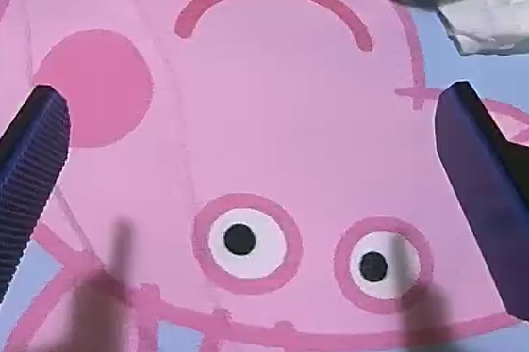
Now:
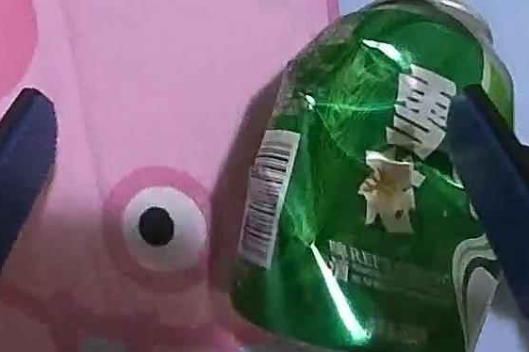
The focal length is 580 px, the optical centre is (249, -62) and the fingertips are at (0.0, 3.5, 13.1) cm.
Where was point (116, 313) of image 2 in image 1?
[197, 312]
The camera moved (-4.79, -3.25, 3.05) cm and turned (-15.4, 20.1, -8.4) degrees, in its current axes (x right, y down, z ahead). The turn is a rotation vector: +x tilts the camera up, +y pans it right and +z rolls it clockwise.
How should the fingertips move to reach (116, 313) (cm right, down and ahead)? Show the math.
Match in image 1: (197, 312)
Lens distortion: large, but it has little effect on this depth
Without the rotation = (197, 312) rotated by (15.4, -20.1, 8.4) degrees = (-48, 121)
Parallax in y = 121 - 313 = -192 px
Pixels from centre = 121 - (-62) = 183 px
Depth = (focal length * move down - pixels from centre * move ahead) / parallax = (580 * (-3.25) - 183 * 3.05) / (-192) = (-1885 - 558.15) / (-192) = -2443.15 / (-192) = 12.7 cm
Right of the camera: about -3.5 cm
Down from the camera: about 9.9 cm
Offset = (right, down, depth) - fingertips = (-3.5, 9.9, 12.7) - (0.0, 3.5, 13.1) = (-3.5, 6.4, -0.4) cm
Between the fingers? no
